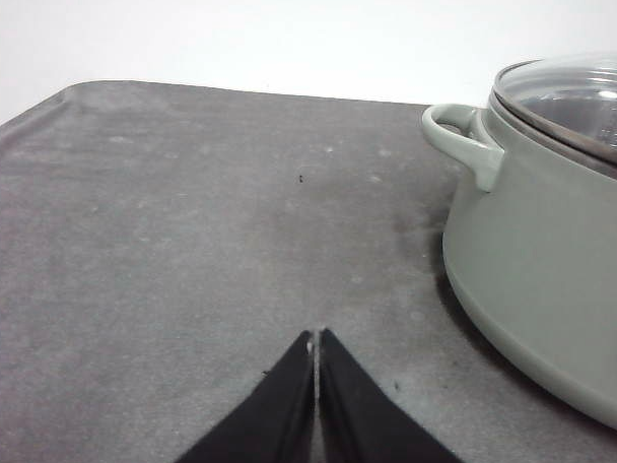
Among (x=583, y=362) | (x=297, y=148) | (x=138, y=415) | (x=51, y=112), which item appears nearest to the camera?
(x=583, y=362)

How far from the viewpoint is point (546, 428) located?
0.238m

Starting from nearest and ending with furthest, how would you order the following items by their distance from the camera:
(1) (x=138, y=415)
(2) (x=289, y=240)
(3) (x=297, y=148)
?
(1) (x=138, y=415)
(2) (x=289, y=240)
(3) (x=297, y=148)

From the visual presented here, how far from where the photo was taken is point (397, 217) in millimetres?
415

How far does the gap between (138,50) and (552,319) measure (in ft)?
2.225

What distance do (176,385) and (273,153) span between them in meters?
0.322

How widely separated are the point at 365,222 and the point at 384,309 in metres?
0.112

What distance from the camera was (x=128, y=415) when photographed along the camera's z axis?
0.770 feet

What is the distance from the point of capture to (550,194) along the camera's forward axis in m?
0.208

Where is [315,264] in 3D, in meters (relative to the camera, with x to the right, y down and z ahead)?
(0.005, 0.025, 0.349)

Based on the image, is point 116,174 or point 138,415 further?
point 116,174

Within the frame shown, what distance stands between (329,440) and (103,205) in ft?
1.205

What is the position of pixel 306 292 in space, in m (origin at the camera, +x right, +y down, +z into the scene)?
(-0.001, 0.043, 0.320)

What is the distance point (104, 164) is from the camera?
47.1 centimetres

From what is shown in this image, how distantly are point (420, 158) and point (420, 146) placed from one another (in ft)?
0.125

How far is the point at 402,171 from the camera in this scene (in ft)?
1.646

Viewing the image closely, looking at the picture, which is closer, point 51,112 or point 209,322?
point 209,322

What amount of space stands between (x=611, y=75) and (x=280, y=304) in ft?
0.958

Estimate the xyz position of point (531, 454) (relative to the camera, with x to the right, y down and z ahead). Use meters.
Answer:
(0.110, 0.110, 0.225)

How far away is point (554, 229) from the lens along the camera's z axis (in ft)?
0.680

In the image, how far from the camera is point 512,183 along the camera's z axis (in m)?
0.228

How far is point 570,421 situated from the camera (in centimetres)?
24.2

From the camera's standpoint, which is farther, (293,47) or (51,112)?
(293,47)
